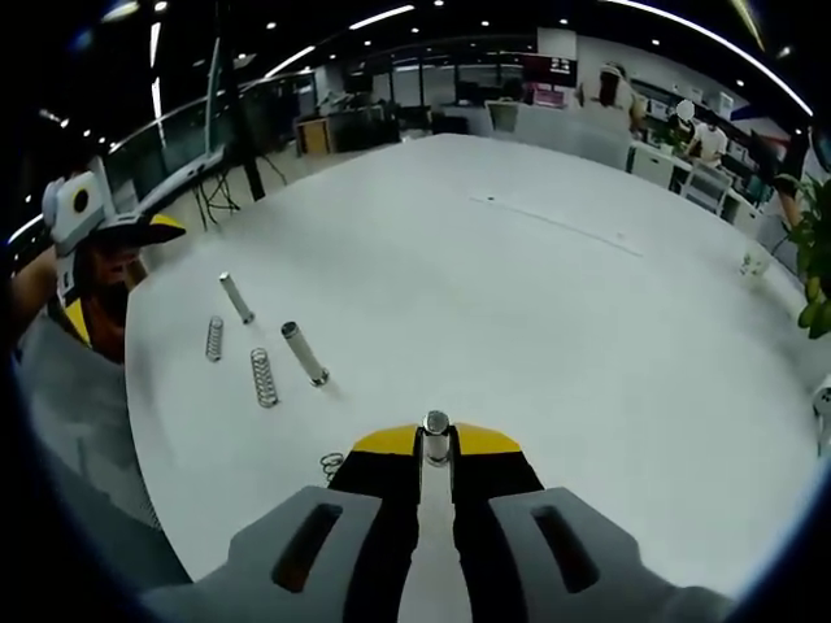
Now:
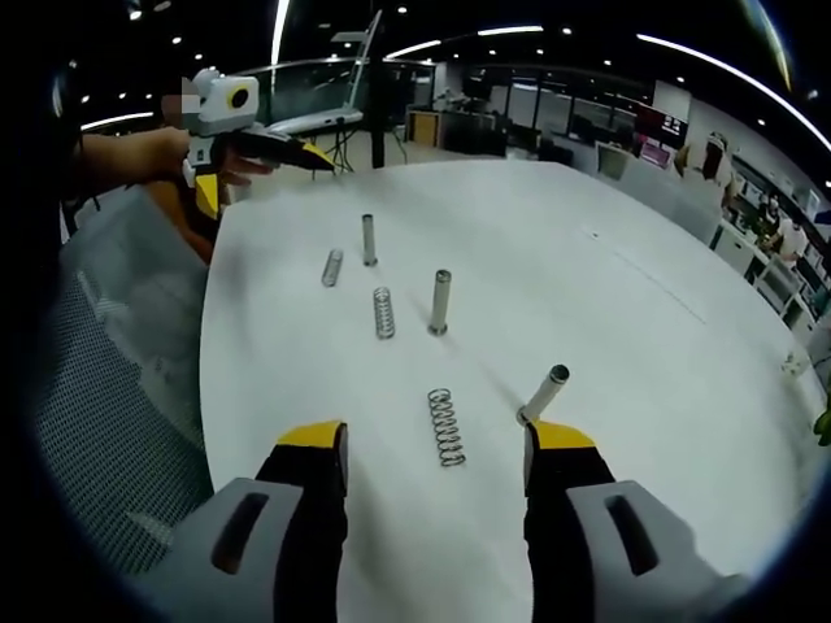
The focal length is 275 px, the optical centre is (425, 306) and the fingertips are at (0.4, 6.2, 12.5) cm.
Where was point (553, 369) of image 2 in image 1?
[429, 420]
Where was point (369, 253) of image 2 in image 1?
[243, 311]
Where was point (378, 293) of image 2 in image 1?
[255, 356]
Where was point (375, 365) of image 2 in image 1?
[266, 439]
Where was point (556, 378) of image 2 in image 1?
[432, 432]
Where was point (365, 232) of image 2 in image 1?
[229, 293]
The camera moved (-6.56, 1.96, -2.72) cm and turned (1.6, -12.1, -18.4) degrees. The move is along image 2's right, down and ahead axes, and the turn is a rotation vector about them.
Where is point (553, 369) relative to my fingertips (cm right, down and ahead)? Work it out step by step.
Same point in image 1: (429, 420)
Lens distortion: too large to triangulate
Estimated depth ≈ 14.1 cm
Right of the camera ≈ 7.2 cm
Down from the camera ≈ 3.5 cm
From the fingertips = (right, down, depth) - fingertips = (7.2, 3.5, 14.1) - (0.4, 6.2, 12.5) = (6.8, -2.7, 1.6) cm
Between the fingers? no
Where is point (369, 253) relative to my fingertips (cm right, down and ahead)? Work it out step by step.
Same point in image 1: (243, 311)
Lens distortion: too large to triangulate
Estimated depth ≈ 29.7 cm
Right of the camera ≈ -6.3 cm
Down from the camera ≈ -5.9 cm
From the fingertips = (right, down, depth) - fingertips = (-6.3, -5.9, 29.7) - (0.4, 6.2, 12.5) = (-6.7, -12.1, 17.2) cm
Between the fingers? no
